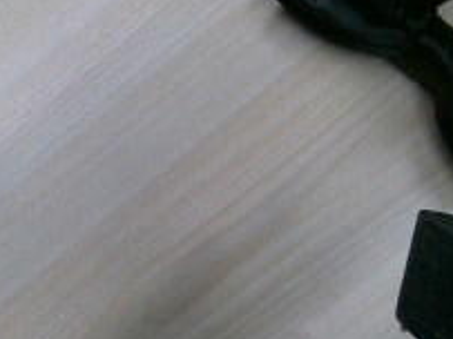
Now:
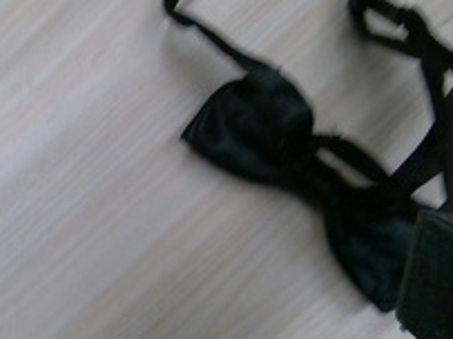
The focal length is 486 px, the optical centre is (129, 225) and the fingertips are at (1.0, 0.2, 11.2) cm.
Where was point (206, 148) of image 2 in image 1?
[302, 4]
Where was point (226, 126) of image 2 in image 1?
out of view
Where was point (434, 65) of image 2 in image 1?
out of view
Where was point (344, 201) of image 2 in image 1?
out of view
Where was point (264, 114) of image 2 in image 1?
out of view
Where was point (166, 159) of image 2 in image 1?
[252, 19]
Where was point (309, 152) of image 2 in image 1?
[430, 10]
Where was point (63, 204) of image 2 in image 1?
[129, 67]
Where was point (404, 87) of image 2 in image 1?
out of view
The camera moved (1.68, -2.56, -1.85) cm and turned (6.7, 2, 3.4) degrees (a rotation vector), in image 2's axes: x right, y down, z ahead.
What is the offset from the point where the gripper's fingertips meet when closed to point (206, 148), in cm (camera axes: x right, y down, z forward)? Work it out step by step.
Same point in image 1: (302, 4)
Lens distortion: small
Without the rotation = (302, 4) rotated by (-6.7, -2, -3.4) degrees = (265, 63)
Shift in y = 63 - 148 = -85 px
Pixels from centre = 63 - 225 = -162 px
Depth = (focal length * move down - pixels from centre * move ahead) / shift = (486 * (-2.56) - (-162) * (-1.85)) / (-85) = (-1244.16 - 299.7) / (-85) = -1543.86 / (-85) = 18.2 cm
Right of the camera = (x - centre x) * depth / focal length = (206 - 129) * 18.2 / 486 = 2.9 cm
Down from the camera = (y - centre y) * depth / focal length = (148 - 225) * 18.2 / 486 = -2.9 cm
Offset = (right, down, depth) - fingertips = (2.9, -2.9, 18.2) - (1.0, 0.2, 11.2) = (1.9, -3.1, 7.0) cm
Between the fingers? no
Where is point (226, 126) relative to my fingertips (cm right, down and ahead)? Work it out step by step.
Same point in image 1: out of view, so can't triangulate
Depth by eye ~ 17.9 cm
Right of the camera = (x - centre x) * depth / focal length = (226 - 129) * 17.9 / 486 = 3.6 cm
Down from the camera = (y - centre y) * depth / focal length = (126 - 225) * 17.9 / 486 = -3.6 cm
Offset = (right, down, depth) - fingertips = (3.6, -3.6, 17.9) - (1.0, 0.2, 11.2) = (2.6, -3.8, 6.7) cm
Between the fingers? no
